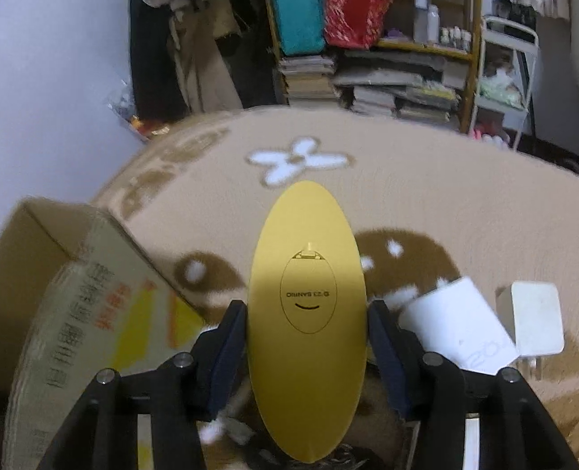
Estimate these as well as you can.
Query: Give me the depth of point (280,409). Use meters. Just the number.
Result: 0.098
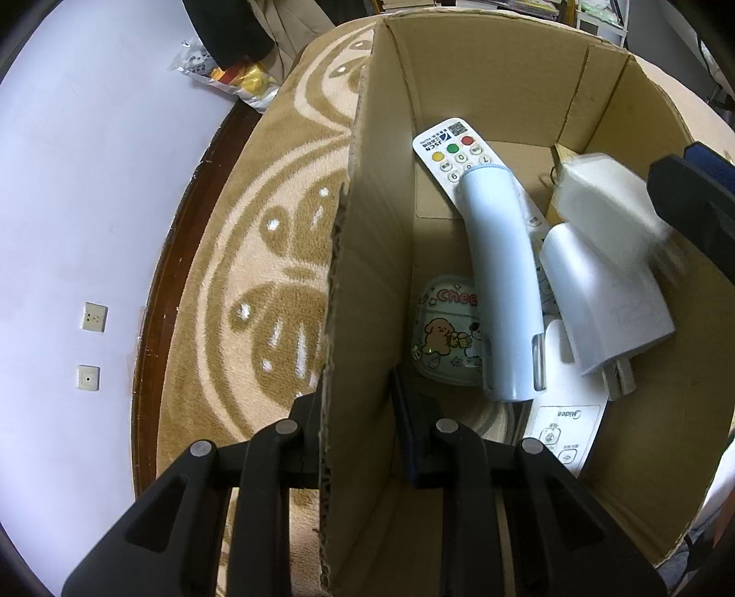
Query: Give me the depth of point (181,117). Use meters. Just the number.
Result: 0.689
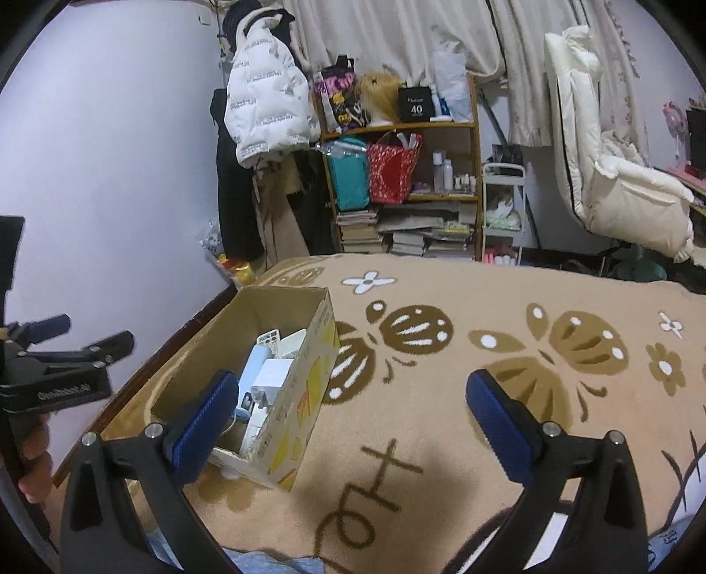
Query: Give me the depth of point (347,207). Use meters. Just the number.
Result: 1.207
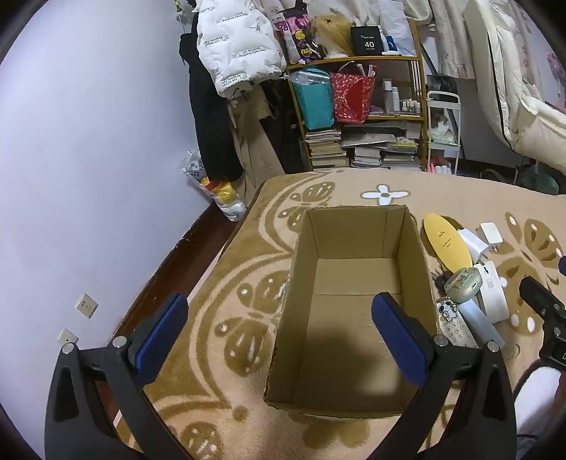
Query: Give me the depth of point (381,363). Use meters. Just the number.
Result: 0.215
